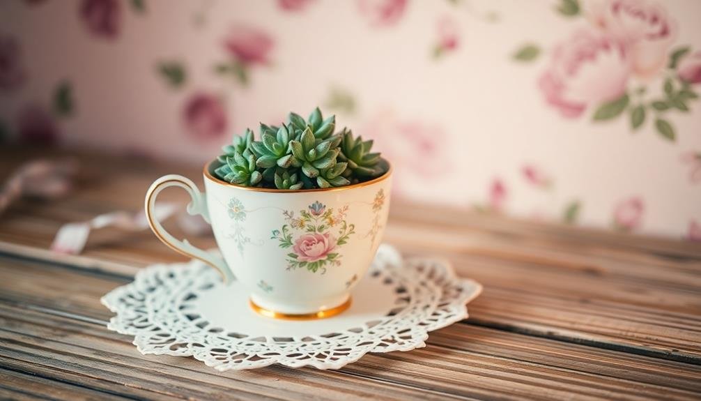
The succulent plant seen at (299, 156) is at a depth of 47.4 cm.
Along the camera's viewing axis, the gold rim seen at (294, 191) is 46.8 cm out.
Seen from the camera, the teacup foot lies at a depth of 50.3 cm.
From the look of it, the white lace doily is 48.4 cm from the camera.
